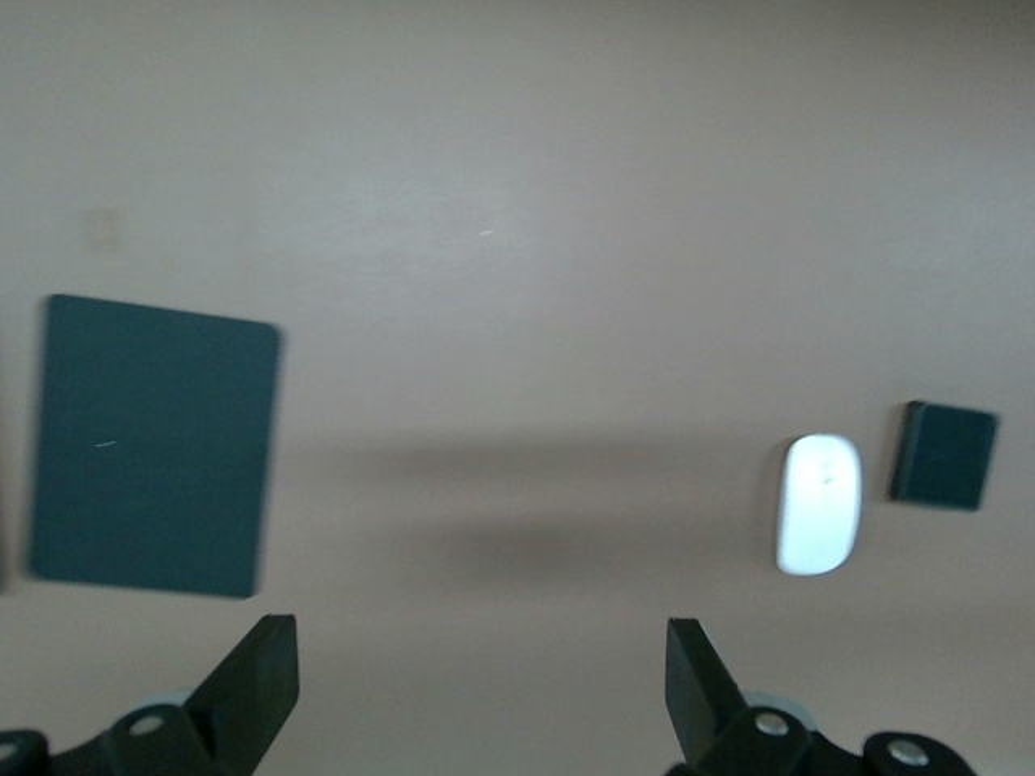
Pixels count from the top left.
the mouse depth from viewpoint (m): 0.487
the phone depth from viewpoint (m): 0.505
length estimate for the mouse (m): 0.115
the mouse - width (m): 0.065
